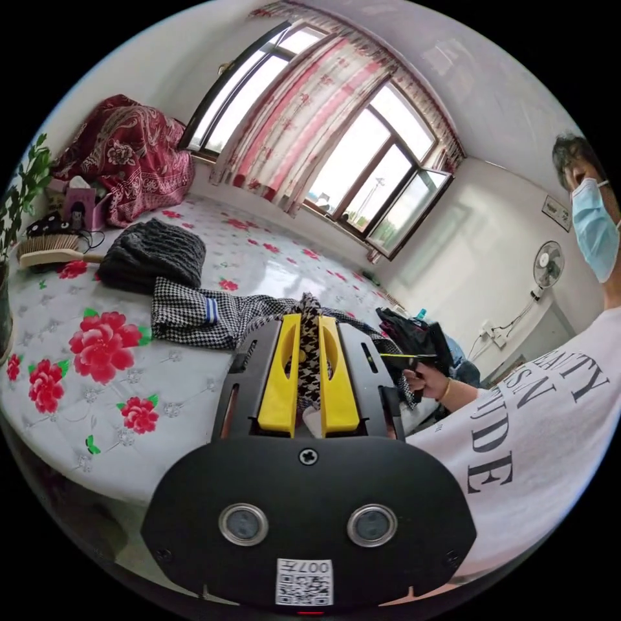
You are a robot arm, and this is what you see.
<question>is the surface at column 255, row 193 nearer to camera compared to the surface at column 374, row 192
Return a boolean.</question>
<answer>true</answer>
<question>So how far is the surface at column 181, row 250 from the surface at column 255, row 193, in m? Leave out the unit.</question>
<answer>1.59</answer>
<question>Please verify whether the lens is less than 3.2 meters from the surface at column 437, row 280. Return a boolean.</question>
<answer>true</answer>
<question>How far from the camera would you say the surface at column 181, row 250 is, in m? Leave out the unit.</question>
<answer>0.54</answer>
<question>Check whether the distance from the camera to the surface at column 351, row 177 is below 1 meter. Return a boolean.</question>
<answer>false</answer>
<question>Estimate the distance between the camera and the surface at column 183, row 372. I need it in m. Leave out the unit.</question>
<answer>0.39</answer>
